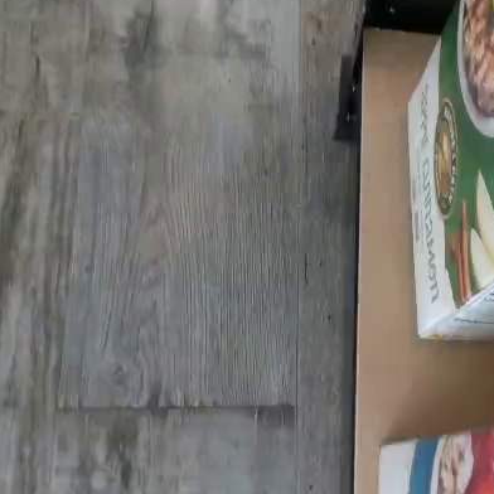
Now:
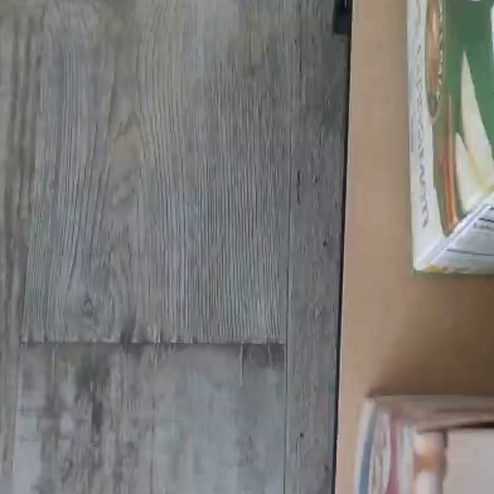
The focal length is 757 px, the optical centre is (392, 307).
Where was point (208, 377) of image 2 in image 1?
[227, 437]
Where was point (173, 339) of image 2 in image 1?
[195, 403]
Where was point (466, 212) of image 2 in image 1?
[481, 288]
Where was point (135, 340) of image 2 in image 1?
[161, 405]
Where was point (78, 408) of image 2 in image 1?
[109, 468]
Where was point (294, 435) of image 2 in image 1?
[304, 488]
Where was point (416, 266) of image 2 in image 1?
[421, 334]
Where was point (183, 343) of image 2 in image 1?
[204, 406]
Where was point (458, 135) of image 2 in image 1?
[473, 230]
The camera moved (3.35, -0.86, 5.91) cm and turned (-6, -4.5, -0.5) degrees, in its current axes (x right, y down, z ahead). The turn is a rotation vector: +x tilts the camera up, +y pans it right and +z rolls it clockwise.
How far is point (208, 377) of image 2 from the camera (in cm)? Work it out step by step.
Same point in image 1: (227, 437)
Lens distortion: small
Corrected for the turn = (227, 437) rotated by (6, 4.5, 0.5) degrees = (289, 354)
Shift in x = 289 - 208 = 81 px
Pixels from centre = 289 - 392 = -103 px
Depth = (focal length * move right - pixels from centre * move ahead) / shift = (757 * 3.35 - (-103) * 5.91) / 81 = (2535.95 - (-608.73)) / 81 = 3144.68 / 81 = 38.8 cm
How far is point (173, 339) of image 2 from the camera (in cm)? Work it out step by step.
Same point in image 1: (195, 403)
Lens distortion: small
Corrected for the turn = (195, 403) rotated by (6, 4.5, 0.5) degrees = (258, 321)
Shift in x = 258 - 173 = 85 px
Pixels from centre = 258 - 392 = -134 px
Depth = (focal length * move right - pixels from centre * move ahead) / shift = (757 * 3.35 - (-134) * 5.91) / 85 = (2535.95 - (-791.94)) / 85 = 3327.89 / 85 = 39.2 cm
